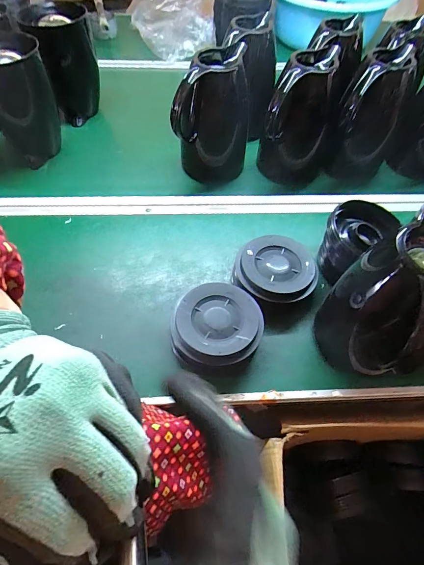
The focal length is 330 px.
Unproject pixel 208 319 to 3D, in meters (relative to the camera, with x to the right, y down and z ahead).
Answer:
(-0.005, 0.050, 0.448)

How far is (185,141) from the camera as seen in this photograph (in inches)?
23.44

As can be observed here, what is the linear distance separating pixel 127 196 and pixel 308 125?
1.178 feet

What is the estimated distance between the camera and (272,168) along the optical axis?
0.68m

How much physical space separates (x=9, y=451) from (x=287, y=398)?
363 millimetres

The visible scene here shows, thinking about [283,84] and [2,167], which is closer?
[283,84]

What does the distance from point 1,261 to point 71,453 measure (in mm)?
144

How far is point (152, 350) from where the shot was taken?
0.47 meters

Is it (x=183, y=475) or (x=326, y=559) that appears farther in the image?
(x=326, y=559)

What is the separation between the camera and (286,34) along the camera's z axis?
937mm

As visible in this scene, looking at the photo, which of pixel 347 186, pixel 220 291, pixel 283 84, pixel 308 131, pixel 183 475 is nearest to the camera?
pixel 183 475

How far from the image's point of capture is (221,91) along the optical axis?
2.000ft

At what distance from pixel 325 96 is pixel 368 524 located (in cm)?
69.8

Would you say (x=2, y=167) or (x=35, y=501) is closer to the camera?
(x=35, y=501)

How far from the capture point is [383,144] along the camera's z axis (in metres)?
0.65

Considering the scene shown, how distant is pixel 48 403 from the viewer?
0.456ft

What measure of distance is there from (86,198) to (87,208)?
0.02m

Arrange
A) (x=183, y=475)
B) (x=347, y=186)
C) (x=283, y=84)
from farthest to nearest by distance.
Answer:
(x=347, y=186) → (x=283, y=84) → (x=183, y=475)

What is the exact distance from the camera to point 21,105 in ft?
1.94

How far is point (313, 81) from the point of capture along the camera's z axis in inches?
21.50

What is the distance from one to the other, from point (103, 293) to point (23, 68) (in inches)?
15.30

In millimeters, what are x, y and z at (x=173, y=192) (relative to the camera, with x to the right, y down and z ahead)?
(-72, -171, 634)

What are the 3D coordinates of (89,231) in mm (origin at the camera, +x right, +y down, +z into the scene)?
(-215, -90, 583)
